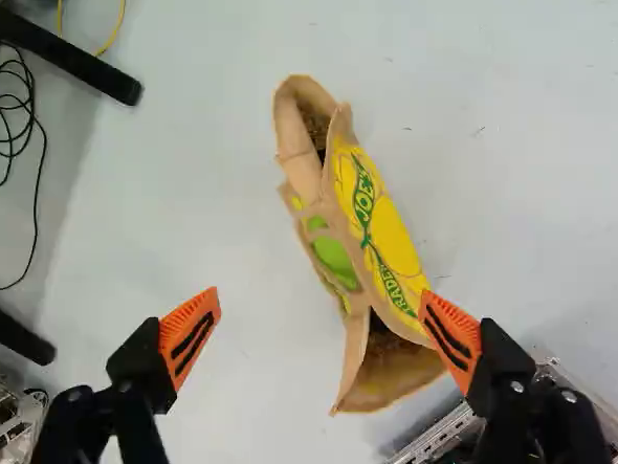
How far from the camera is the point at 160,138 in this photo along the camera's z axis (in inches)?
26.55

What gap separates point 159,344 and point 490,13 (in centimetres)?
80.8

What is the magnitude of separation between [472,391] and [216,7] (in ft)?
2.78

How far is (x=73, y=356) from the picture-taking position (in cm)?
81.1

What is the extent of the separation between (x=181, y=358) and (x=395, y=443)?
0.82m

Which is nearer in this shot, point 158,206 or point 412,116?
point 412,116

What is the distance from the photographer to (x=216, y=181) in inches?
26.09

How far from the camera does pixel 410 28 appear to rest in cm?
55.4

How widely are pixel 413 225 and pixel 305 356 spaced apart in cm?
45.3

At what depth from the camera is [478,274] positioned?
22.96 inches

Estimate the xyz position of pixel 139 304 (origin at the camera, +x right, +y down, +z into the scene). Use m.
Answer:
(-0.498, 0.215, 0.745)

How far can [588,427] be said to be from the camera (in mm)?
79

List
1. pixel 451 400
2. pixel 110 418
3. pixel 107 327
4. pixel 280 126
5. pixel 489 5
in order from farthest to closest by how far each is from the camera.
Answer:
pixel 107 327, pixel 451 400, pixel 489 5, pixel 280 126, pixel 110 418

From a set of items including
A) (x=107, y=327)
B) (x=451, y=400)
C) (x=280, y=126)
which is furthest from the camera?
(x=107, y=327)

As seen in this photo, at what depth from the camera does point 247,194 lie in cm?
65.2

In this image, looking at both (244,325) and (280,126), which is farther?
(244,325)

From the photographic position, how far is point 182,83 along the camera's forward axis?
649mm

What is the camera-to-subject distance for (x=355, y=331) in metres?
0.35

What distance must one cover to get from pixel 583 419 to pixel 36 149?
3.805ft

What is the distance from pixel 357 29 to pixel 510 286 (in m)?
0.70

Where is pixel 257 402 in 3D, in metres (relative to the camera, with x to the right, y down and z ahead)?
(-0.152, 0.505, 0.721)

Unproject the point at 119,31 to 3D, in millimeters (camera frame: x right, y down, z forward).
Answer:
(-484, -513, 660)

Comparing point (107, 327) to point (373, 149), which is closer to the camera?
point (373, 149)
